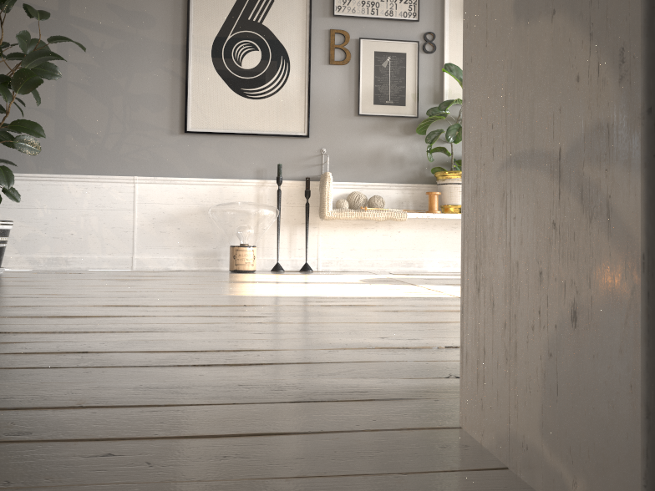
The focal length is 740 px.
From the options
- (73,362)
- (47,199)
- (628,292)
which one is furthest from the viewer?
(47,199)

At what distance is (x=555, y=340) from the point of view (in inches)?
25.3

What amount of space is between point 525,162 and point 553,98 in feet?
0.26

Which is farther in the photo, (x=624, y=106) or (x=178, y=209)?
(x=178, y=209)

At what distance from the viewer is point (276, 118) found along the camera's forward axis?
487 cm

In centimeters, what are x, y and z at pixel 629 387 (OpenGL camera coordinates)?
(21, -10, -52)

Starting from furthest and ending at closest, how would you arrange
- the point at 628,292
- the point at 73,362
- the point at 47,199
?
the point at 47,199, the point at 73,362, the point at 628,292

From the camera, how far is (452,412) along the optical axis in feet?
3.22

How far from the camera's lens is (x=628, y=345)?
520mm

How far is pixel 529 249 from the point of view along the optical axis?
2.30ft

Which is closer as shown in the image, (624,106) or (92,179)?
(624,106)

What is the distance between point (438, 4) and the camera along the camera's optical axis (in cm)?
501

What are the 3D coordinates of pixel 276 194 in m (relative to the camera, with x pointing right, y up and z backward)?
(-0.33, 0.34, -4.89)

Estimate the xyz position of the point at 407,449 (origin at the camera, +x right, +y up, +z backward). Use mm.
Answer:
(88, -223, -818)

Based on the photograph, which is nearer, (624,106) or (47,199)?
(624,106)

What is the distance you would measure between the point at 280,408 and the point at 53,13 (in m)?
4.40

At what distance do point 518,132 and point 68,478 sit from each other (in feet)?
1.79

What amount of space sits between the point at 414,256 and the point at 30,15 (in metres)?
2.81

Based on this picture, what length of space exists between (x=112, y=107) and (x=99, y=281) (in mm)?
1616

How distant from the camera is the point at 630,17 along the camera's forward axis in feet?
1.69

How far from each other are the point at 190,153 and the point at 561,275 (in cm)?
438

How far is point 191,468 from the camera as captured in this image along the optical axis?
754 millimetres

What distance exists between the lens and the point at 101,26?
4.75 m
